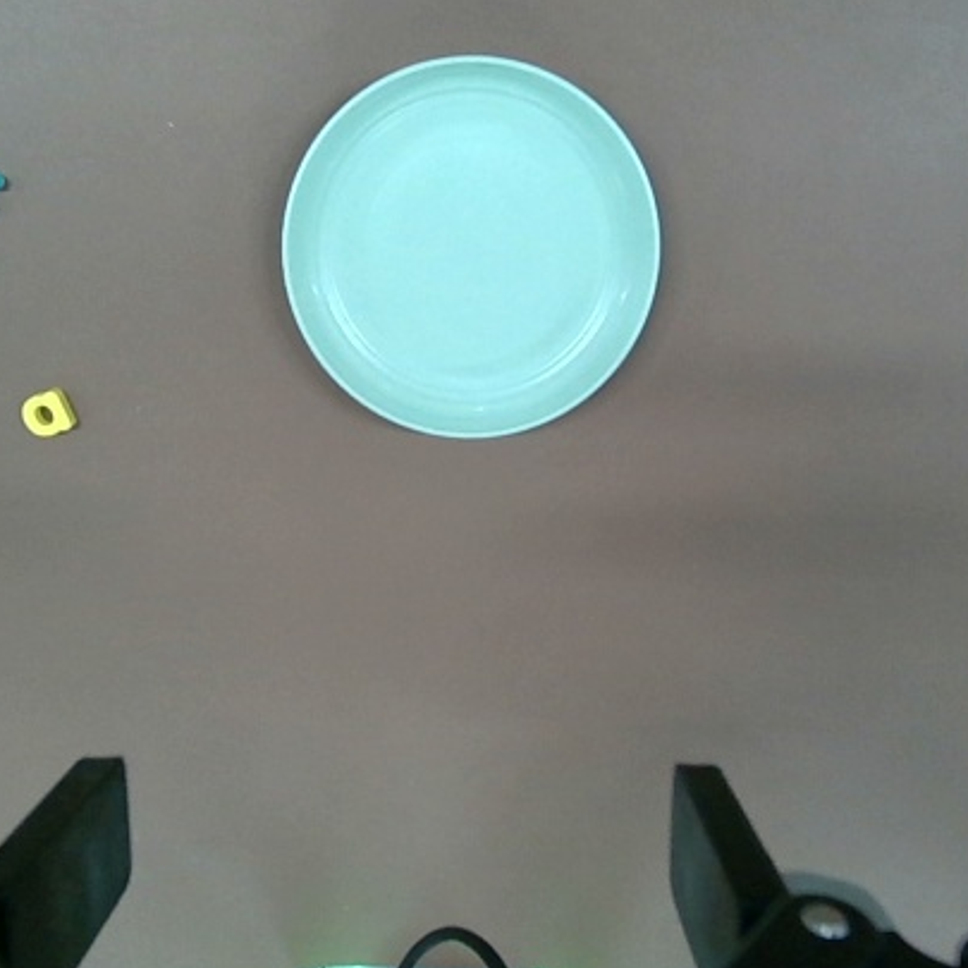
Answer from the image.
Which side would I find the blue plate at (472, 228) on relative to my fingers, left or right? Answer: Should be right.
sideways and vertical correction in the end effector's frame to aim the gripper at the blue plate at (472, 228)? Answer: The gripper should go 15 millimetres right and 139 millimetres up.
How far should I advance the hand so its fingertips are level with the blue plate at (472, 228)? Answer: 356 millimetres ahead.
